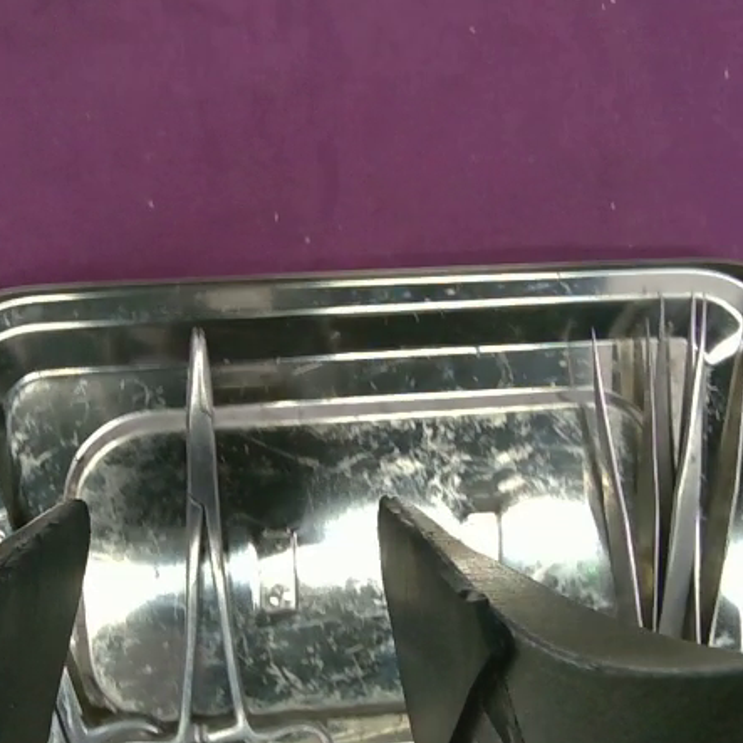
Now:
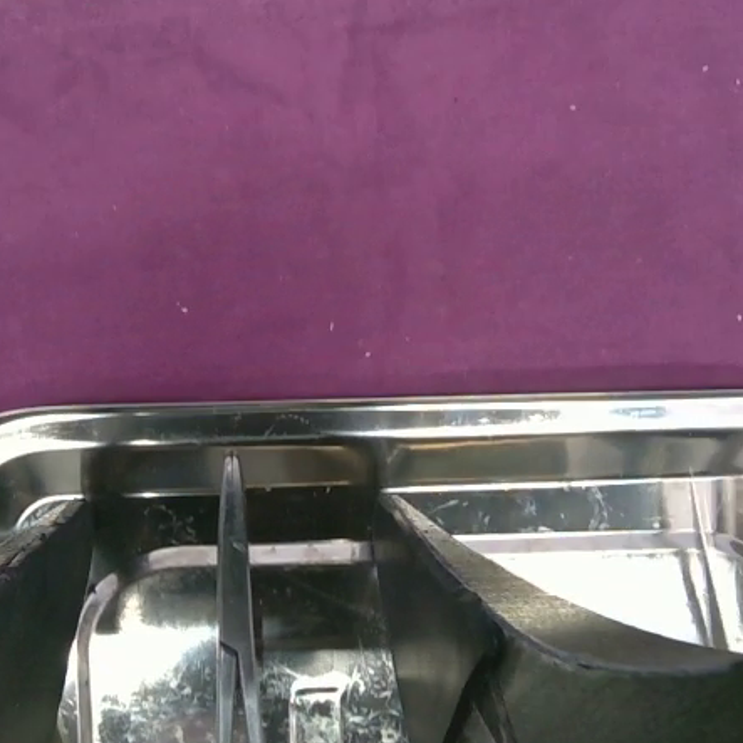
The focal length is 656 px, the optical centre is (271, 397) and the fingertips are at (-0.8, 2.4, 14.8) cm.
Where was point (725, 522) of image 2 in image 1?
[609, 381]
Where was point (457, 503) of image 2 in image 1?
[387, 370]
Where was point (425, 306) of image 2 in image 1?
[354, 199]
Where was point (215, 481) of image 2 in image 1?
[182, 357]
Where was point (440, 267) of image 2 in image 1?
[366, 166]
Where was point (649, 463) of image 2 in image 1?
[545, 331]
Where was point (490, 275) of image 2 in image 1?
[408, 173]
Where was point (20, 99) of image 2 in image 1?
[3, 20]
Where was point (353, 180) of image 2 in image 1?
[290, 92]
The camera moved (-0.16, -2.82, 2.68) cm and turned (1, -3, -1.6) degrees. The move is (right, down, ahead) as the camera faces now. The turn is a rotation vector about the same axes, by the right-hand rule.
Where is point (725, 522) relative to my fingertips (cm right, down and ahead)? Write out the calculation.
Match in image 1: (609, 381)
Lens distortion: small
With the camera's turn undone = (609, 381) rotated by (-1, 3, 1.6) degrees = (654, 402)
Disparity in y = 402 - 522 = -120 px
Pixels from centre = 402 - 397 = 5 px
Depth = (focal length · move down - pixels from centre · move ahead) / disparity = (656 · (-2.82) - 5 · 2.68) / (-120) = (-1849.92 - 13.4) / (-120) = -1863.32 / (-120) = 15.5 cm
Right of the camera ≈ 10.9 cm
Down from the camera ≈ 3.0 cm
From the fingertips = (right, down, depth) - fingertips = (10.9, 3.0, 15.5) - (-0.8, 2.4, 14.8) = (11.7, 0.6, 0.7) cm
Between the fingers? no
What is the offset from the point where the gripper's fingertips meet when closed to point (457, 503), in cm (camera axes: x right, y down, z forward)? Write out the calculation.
Match in image 1: (387, 370)
Lens distortion: small
With the camera's turn undone = (387, 370) rotated by (-1, 3, 1.6) degrees = (423, 385)
Disparity in y = 385 - 503 = -118 px
Pixels from centre = 385 - 397 = -12 px
Depth = (focal length · move down - pixels from centre · move ahead) / disparity = (656 · (-2.82) - (-12) · 2.68) / (-118) = (-1849.92 - (-32.16)) / (-118) = -1817.76 / (-118) = 15.4 cm
Right of the camera = (x - centre x) · depth / focal length = (457 - 271) · 15.4 / 656 = 4.4 cm
Down from the camera = (y - centre y) · depth / focal length = (503 - 397) · 15.4 / 656 = 2.5 cm
From the fingertips = (right, down, depth) - fingertips = (4.4, 2.5, 15.4) - (-0.8, 2.4, 14.8) = (5.2, 0.1, 0.6) cm
Between the fingers? no
